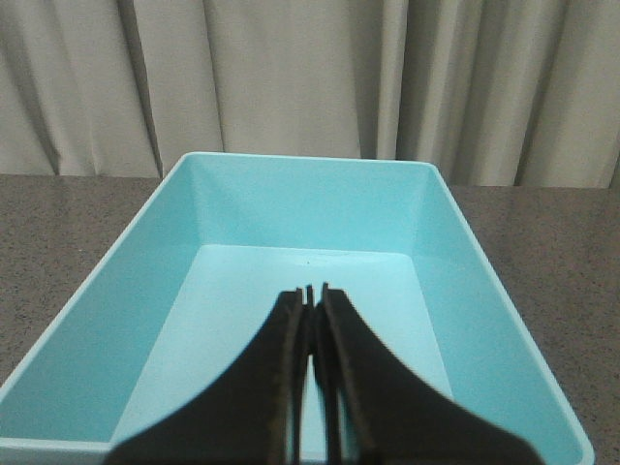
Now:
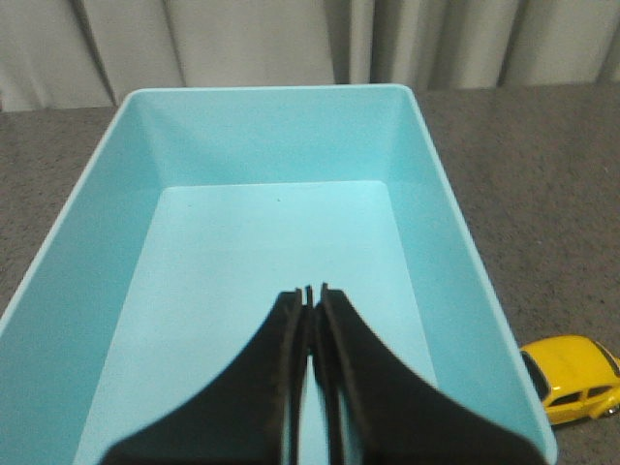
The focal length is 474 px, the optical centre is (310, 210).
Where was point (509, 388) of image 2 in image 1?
[540, 417]
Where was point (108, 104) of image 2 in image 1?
[156, 175]
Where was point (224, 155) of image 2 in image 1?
[260, 218]
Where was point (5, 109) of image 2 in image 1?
[62, 173]
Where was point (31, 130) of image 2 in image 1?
[83, 191]
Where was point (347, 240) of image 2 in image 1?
[372, 303]
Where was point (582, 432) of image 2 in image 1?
out of view
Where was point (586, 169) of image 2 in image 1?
[605, 261]
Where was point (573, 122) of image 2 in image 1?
[589, 220]
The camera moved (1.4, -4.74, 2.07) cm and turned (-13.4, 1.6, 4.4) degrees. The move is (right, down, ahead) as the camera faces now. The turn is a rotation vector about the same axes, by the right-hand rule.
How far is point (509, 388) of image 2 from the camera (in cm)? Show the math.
Match in image 1: (540, 417)
Lens distortion: small
Without the rotation = (540, 417) rotated by (13.4, -1.6, -4.4) degrees = (520, 278)
Parallax in y = 278 − 388 = -110 px
Pixels from centre = 278 − 210 = 68 px
Depth = (focal length × move down − pixels from centre × move ahead) ÷ parallax = (474 × (-4.74) − 68 × 2.07) ÷ (-110) = (-2246.76 − 140.76) ÷ (-110) = -2387.52 ÷ (-110) = 21.7 cm
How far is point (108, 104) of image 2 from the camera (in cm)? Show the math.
Match in image 1: (156, 175)
Lens distortion: small
Without the rotation = (156, 175) rotated by (13.4, -1.6, -4.4) degrees = (127, 72)
Parallax in y = 72 − 104 = -32 px
Pixels from centre = 72 − 210 = -138 px
Depth = (focal length × move down − pixels from centre × move ahead) ÷ parallax = (474 × (-4.74) − (-138) × 2.07) ÷ (-32) = (-2246.76 − (-285.66)) ÷ (-32) = -1961.1 ÷ (-32) = 61.3 cm
